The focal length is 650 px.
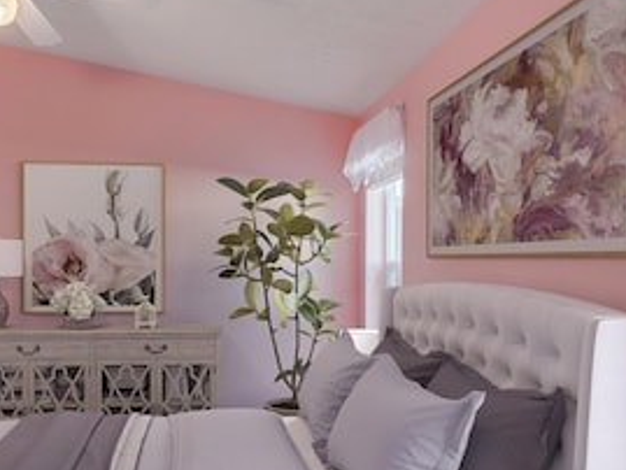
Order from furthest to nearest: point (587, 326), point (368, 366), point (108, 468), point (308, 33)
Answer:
point (308, 33)
point (368, 366)
point (108, 468)
point (587, 326)

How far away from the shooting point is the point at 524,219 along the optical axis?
7.71ft

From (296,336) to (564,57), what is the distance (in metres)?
2.48

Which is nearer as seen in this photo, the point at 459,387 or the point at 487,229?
the point at 459,387

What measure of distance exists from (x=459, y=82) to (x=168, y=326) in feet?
7.99

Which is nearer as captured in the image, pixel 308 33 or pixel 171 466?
pixel 171 466

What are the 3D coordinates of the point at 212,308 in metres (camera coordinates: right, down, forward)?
(-0.72, 0.52, 4.52)

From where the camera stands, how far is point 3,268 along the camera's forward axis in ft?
12.7

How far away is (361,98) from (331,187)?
2.27 ft

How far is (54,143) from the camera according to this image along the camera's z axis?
433 centimetres

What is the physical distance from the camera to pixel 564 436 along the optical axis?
171cm

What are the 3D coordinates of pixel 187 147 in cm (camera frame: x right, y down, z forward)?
(-88, -59, 450)

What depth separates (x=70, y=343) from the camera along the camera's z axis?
3.84 m

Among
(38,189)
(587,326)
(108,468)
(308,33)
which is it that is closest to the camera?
(587,326)

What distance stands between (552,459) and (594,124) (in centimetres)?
95

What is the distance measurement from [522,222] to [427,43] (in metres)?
1.22

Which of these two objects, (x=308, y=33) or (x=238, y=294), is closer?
(x=308, y=33)

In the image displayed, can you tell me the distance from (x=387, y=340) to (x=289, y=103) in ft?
7.40

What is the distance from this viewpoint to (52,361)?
3802 mm

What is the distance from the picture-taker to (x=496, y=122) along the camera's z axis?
2.55 meters

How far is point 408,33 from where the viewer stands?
313cm

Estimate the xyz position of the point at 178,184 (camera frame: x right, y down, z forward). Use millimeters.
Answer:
(-947, -335, 4482)

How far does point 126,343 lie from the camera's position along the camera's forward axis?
3.92 m
